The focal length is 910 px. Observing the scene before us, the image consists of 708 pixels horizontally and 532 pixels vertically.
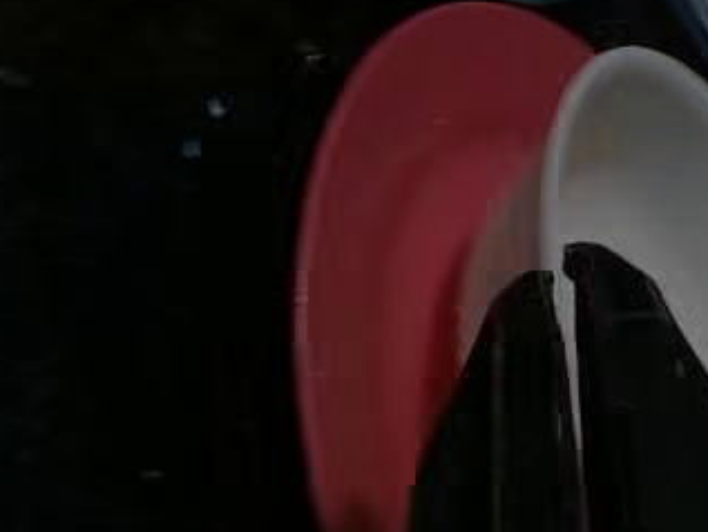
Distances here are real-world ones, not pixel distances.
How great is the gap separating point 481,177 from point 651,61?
0.209 feet

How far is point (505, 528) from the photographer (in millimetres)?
69

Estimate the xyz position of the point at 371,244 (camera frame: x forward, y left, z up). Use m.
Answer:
(0.194, -0.004, 0.005)

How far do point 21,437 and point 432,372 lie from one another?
3.25 inches

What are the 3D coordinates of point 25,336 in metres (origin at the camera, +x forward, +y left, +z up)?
(0.165, 0.055, -0.011)

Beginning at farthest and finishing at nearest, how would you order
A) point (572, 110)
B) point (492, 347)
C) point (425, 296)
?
1. point (425, 296)
2. point (572, 110)
3. point (492, 347)

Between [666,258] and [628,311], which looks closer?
[628,311]

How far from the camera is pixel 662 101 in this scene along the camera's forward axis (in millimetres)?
192

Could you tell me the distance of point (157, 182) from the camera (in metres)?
0.190

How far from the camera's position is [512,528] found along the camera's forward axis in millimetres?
69

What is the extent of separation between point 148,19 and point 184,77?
0.015 metres

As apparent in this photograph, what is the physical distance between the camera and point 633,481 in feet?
0.230

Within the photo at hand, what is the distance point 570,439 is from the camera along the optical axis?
0.250 ft

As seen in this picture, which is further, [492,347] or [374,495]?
[374,495]

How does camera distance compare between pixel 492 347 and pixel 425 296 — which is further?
pixel 425 296

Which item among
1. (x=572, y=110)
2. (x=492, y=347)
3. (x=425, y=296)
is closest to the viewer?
(x=492, y=347)

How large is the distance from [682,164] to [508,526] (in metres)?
0.157

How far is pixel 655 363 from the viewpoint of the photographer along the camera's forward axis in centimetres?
8.1

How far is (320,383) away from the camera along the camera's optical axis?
6.61 inches

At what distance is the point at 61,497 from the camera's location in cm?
16.4

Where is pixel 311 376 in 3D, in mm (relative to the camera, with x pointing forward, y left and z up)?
(166, 7, -19)

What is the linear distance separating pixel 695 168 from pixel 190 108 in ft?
0.385

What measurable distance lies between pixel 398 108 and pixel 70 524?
0.104 m
